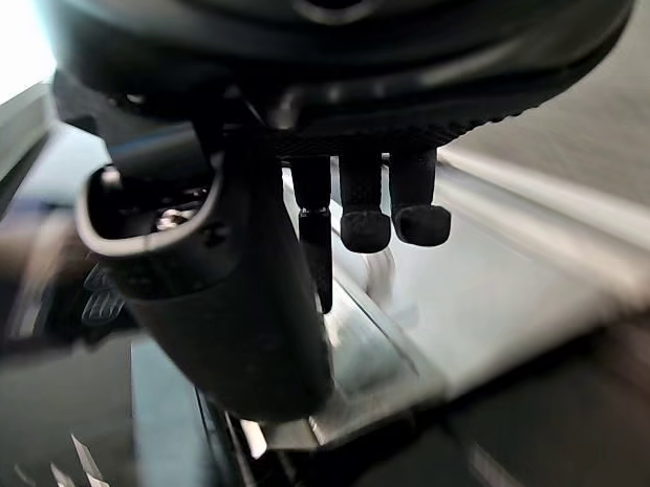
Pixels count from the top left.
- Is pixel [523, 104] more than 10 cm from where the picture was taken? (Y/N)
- N
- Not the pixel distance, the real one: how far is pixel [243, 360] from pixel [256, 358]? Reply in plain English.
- My estimate is 0.3 cm.
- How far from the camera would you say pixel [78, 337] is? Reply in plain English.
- Around 15.8 cm.
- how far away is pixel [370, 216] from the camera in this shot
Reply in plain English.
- Around 13.2 cm.
